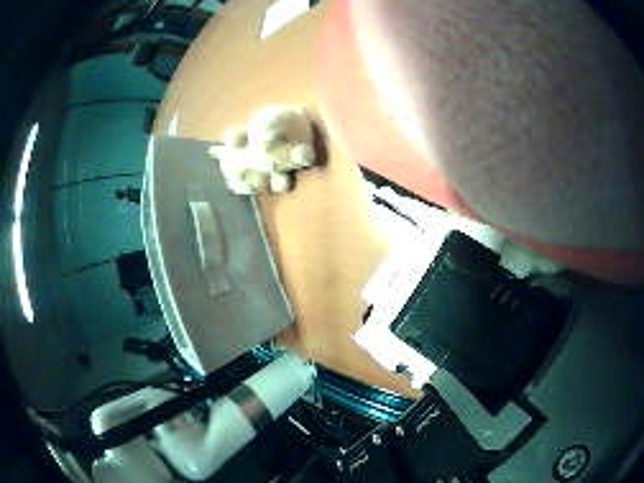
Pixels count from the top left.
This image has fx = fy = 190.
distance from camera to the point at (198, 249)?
I'd estimate 0.226 m.
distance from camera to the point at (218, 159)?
I'd estimate 0.281 m.
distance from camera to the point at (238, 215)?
I'd estimate 0.286 m.
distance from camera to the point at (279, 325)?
I'd estimate 0.275 m.
